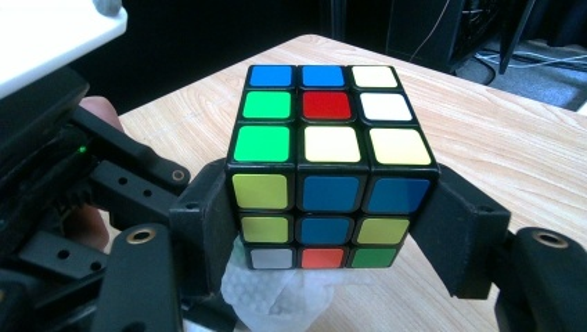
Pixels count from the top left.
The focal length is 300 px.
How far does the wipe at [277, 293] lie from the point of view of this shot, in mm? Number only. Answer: 101
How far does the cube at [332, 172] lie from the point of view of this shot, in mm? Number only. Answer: 71
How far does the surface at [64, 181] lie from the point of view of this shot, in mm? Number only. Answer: 104
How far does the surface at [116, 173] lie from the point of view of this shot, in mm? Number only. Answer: 115
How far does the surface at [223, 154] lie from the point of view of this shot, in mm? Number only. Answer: 315
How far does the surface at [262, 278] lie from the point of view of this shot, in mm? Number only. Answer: 104
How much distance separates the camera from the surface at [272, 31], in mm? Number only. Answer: 1155
